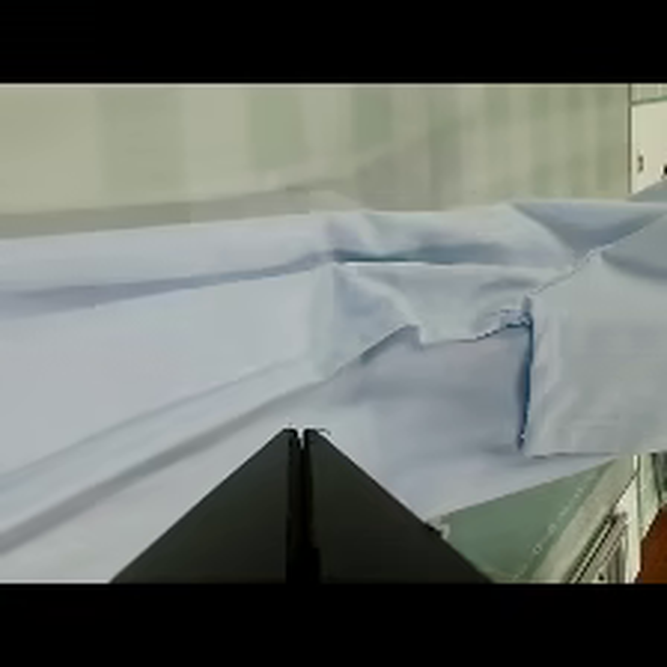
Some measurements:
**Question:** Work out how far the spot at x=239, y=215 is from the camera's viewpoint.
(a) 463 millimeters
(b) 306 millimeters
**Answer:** (b) 306 millimeters

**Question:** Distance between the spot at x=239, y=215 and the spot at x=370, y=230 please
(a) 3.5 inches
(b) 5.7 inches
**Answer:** (a) 3.5 inches

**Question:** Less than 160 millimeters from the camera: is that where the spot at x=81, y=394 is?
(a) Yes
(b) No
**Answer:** (b) No

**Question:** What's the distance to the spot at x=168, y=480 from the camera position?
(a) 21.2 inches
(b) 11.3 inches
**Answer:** (b) 11.3 inches

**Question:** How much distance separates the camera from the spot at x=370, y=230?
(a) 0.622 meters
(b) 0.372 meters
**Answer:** (b) 0.372 meters

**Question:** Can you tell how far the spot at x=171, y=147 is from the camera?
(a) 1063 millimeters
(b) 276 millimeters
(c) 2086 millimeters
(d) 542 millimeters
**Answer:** (b) 276 millimeters

